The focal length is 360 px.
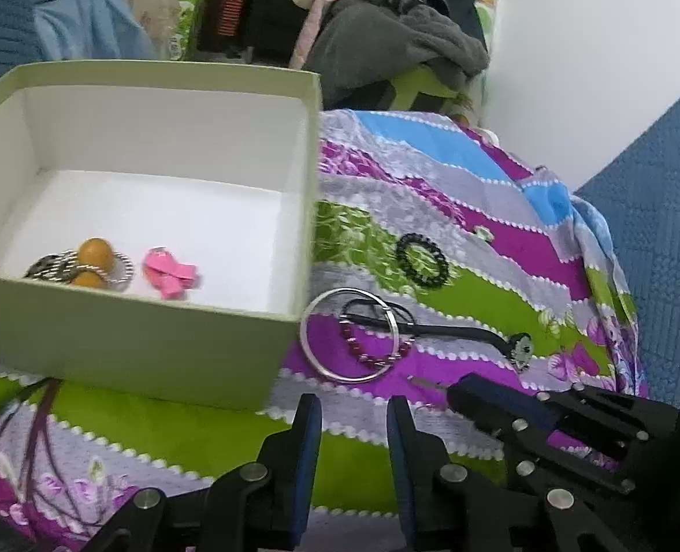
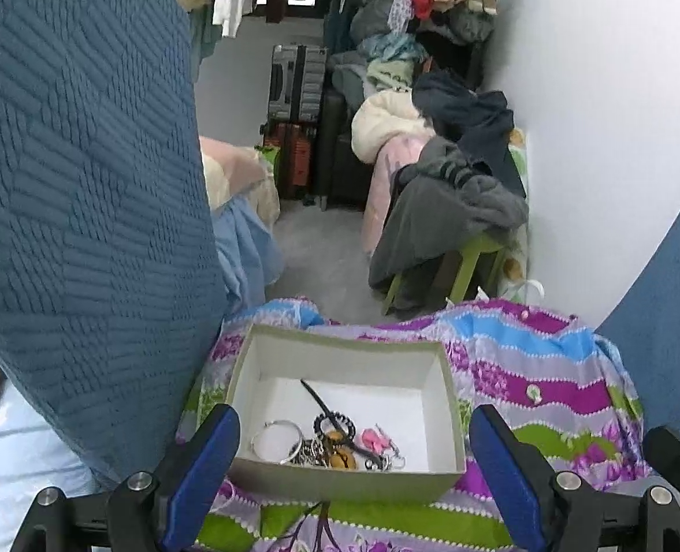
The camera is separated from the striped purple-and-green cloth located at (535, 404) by 48.9 cm.
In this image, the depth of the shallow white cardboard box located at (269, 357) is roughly 45.8 cm.
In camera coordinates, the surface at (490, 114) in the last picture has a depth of 110.7 cm.
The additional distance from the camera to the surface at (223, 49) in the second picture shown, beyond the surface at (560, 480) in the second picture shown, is 178.0 cm.
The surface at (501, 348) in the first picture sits 26.7 cm from the camera.
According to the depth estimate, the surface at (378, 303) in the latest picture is 130.3 cm from the camera.
